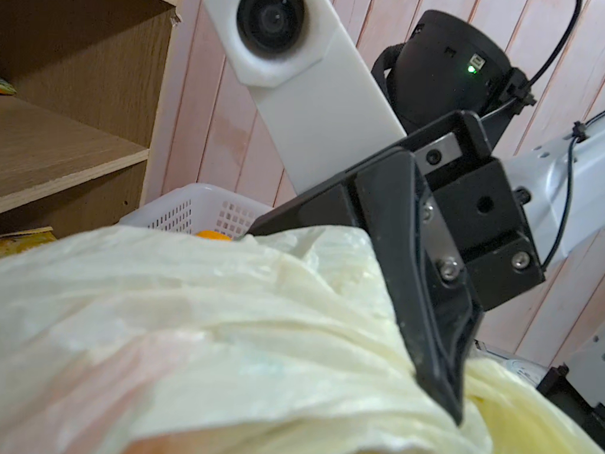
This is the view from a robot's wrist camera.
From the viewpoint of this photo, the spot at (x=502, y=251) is 144 millimetres away.
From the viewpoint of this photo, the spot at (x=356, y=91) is 143 millimetres away.
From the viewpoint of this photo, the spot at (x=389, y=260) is 102 millimetres away.
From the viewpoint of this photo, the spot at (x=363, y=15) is 579 millimetres away.
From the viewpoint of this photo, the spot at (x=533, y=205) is 237 millimetres away.
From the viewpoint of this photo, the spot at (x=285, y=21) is 123 millimetres away.
